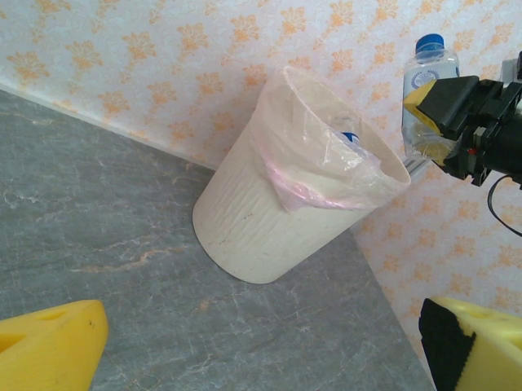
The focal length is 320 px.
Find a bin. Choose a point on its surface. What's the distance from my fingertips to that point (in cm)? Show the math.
Where the fingertips would meet: pixel (261, 314), depth: about 9.4 cm
Bin: pixel (256, 227), depth: about 48.3 cm
Forward = object depth - fingertip depth = 48.3 - 9.4 = 38.9 cm
Right of the fingertips: about -0.2 cm
Down from the fingertips: about 1.3 cm
Distance = sqrt(forward^2 + right^2 + down^2) = sqrt(38.9^2 + (-0.2)^2 + 1.3^2) = 38.9 cm
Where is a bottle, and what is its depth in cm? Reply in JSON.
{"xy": [434, 61], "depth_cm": 39.2}
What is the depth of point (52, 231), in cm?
40.9
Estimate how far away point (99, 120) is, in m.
0.62
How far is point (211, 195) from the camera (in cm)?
54.3
